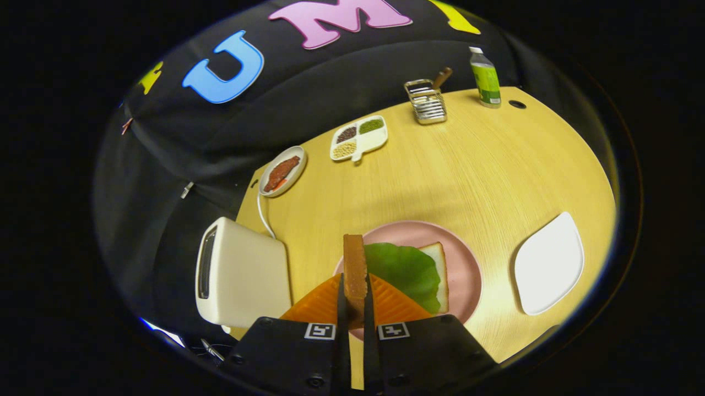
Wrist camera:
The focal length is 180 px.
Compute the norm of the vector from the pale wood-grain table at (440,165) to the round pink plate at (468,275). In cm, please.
21.3 centimeters.
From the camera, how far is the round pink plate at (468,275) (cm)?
17.6 centimeters.
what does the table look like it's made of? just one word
wood
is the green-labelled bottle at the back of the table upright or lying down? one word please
upright
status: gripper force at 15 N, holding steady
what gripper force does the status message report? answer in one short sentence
the gripper force is 15 N.
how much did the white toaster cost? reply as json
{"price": null, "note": "can't tell from the photo"}
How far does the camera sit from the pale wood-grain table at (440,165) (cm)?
28.9 centimeters.
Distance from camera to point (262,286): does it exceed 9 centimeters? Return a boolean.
True
